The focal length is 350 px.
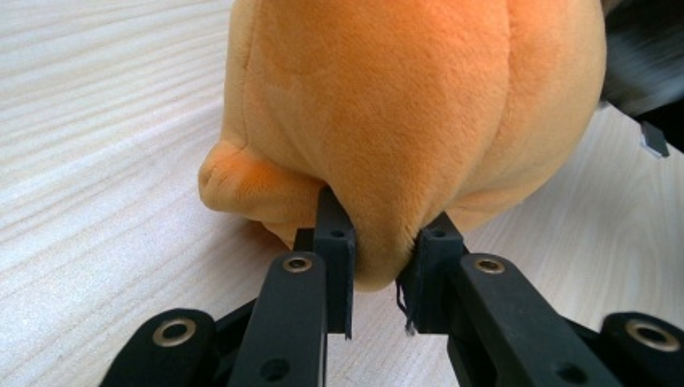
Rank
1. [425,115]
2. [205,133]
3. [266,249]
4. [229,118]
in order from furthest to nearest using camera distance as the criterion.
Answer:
[205,133] → [266,249] → [229,118] → [425,115]

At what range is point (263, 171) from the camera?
3.80 inches

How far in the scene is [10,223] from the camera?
11.7cm

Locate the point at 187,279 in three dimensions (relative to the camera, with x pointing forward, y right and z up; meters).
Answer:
(0.125, -0.055, -0.031)

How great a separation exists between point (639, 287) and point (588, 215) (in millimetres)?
49

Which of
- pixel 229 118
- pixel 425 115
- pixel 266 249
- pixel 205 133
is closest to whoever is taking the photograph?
pixel 425 115

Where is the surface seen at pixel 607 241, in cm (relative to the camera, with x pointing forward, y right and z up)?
(21.8, 16.6, -3.0)

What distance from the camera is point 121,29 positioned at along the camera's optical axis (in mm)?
188

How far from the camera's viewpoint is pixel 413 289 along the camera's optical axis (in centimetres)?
8.0

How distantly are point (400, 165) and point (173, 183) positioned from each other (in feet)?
0.357

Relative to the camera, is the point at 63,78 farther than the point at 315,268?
Yes

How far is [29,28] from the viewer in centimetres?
16.9

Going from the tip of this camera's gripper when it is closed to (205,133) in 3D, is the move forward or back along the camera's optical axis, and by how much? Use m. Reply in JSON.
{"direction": "forward", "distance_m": 0.052}

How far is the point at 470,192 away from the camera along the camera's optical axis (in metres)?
0.095

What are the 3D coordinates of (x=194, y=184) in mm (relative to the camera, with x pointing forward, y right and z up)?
(148, -63, 4)

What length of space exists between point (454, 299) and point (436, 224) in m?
0.017

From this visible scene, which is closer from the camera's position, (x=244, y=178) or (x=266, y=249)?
(x=244, y=178)

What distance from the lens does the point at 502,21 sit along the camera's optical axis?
0.065m

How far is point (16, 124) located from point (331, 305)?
0.488 feet

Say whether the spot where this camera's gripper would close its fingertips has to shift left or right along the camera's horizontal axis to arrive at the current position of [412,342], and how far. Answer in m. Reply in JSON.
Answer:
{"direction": "right", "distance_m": 0.018}

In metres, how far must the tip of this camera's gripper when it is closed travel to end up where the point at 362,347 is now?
0.053

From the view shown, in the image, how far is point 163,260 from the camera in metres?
0.126

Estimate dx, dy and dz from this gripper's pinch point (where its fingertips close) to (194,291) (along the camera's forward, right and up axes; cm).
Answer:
(1.0, -6.2, -2.7)

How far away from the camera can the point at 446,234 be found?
0.255 ft

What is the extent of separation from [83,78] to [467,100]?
0.176 metres

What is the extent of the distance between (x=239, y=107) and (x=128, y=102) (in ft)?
0.340

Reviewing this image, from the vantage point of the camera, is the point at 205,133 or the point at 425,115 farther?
the point at 205,133
